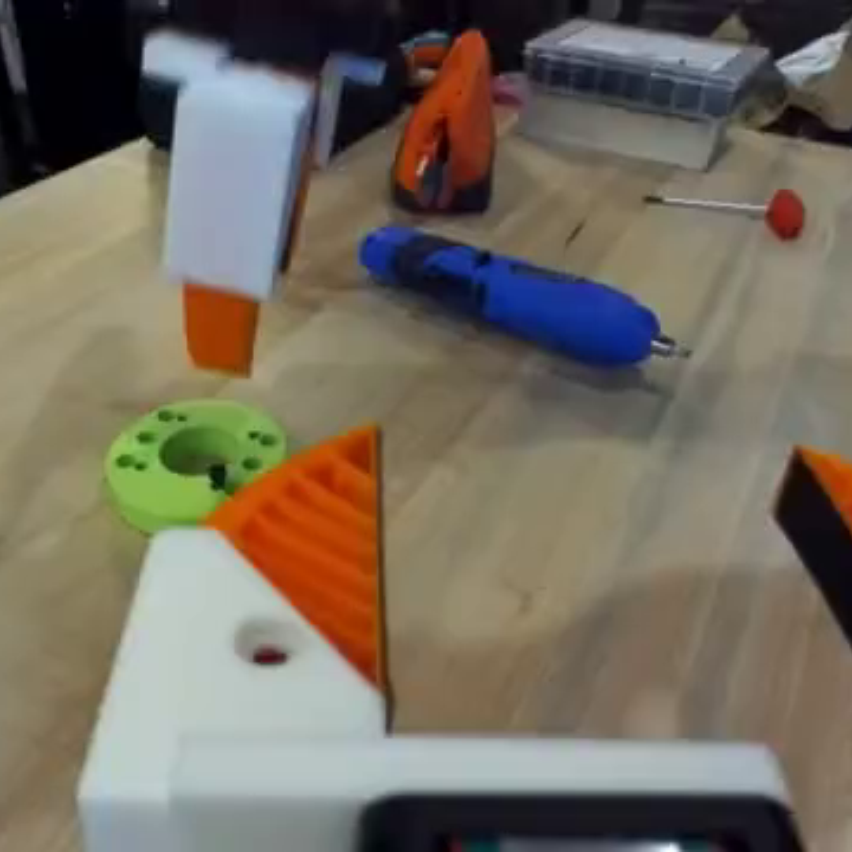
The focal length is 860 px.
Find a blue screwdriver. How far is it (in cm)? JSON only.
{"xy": [545, 306], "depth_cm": 51.5}
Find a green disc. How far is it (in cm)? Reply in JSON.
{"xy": [199, 448], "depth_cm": 43.9}
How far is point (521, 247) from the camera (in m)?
0.65
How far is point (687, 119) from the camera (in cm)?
76.7
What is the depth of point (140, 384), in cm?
49.9
